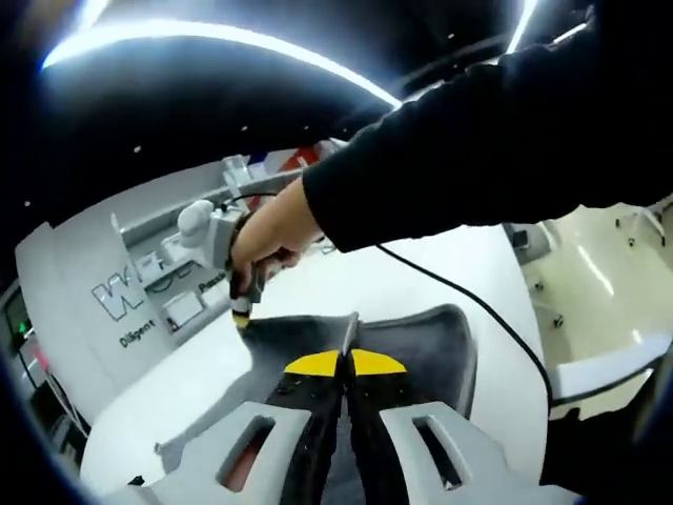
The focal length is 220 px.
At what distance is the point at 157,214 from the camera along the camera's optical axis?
5.431ft

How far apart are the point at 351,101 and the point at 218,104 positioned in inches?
111.06

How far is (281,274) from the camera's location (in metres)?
1.213

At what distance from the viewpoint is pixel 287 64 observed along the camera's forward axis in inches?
78.72

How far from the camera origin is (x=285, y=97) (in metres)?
2.652

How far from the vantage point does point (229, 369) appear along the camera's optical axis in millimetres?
385

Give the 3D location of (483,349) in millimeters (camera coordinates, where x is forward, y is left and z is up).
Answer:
(169, -138, -95)

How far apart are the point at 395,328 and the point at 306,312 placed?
0.270m

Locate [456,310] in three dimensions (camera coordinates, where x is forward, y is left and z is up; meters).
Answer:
(0.217, -0.128, -0.065)

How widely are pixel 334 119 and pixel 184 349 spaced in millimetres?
4814

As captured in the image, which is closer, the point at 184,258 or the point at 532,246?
the point at 532,246

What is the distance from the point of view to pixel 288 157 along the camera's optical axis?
4.234 m

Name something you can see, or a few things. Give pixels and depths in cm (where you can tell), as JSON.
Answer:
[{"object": "dark grey towel", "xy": [421, 342], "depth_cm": 23.0}, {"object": "black cable", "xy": [492, 314]}, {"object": "white table", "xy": [452, 268], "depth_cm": 34.8}]

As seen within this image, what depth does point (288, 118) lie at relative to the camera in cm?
324.8

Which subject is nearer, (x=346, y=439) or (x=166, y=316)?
(x=346, y=439)

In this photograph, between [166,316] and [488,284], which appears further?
[166,316]

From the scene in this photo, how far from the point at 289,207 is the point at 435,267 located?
30.4 cm

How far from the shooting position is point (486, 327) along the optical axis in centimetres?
19.2
